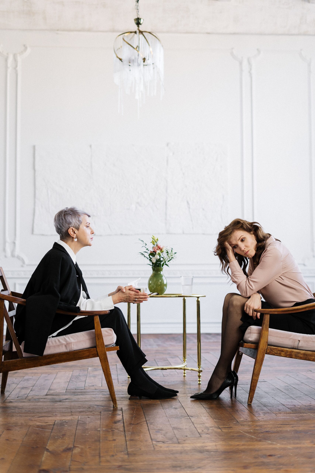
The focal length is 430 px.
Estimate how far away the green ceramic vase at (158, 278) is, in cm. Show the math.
Edge pixels: (159, 267), (159, 294)
Actual size: about 21.6 cm
Size in pixels = 294 - 267 = 27 px
Distance from the camera = focal length * actual size / size in pixels = 430 * 21.6 / 27 = 344.0 cm
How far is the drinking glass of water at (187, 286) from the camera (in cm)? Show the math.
Edge pixels: (186, 275), (186, 295)
Actual size: about 15.4 cm
Size in pixels = 295 - 275 = 20 px
Distance from the camera = focal length * actual size / size in pixels = 430 * 15.4 / 20 = 331.1 cm
